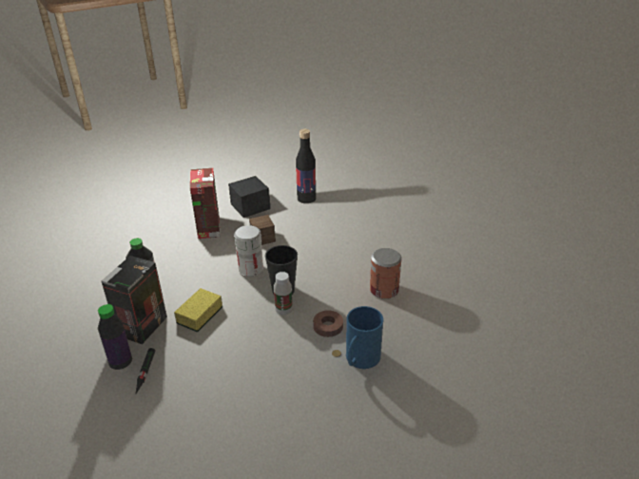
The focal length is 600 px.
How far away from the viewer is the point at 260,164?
6.740 feet

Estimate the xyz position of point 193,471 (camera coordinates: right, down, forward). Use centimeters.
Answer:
(-23.2, 42.8, 110.4)

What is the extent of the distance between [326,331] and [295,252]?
21.6 centimetres

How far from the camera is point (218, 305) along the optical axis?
1.44 metres

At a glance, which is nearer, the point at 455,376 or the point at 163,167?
the point at 455,376

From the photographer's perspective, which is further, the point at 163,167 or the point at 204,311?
the point at 163,167

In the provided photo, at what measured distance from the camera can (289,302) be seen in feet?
4.69

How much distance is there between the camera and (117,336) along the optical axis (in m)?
1.26

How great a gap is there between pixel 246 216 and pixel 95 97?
117.8 cm

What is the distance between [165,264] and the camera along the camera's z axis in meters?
1.61

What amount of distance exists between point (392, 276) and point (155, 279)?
55.3 cm

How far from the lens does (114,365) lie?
130.1cm

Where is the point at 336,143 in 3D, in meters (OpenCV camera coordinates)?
(0.061, -0.353, 2.184)

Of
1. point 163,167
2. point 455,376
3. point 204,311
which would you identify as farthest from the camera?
point 163,167

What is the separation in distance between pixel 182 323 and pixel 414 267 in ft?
2.01

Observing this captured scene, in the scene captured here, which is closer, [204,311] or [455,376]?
[455,376]

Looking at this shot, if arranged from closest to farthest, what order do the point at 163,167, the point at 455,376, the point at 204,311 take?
1. the point at 455,376
2. the point at 204,311
3. the point at 163,167

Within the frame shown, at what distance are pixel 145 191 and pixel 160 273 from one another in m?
0.44

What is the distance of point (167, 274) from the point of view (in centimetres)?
157.5

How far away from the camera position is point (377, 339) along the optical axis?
1.26m

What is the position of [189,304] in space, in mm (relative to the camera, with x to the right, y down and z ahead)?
(-307, 154, 1421)

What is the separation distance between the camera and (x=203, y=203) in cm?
163.8

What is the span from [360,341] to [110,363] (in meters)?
0.54
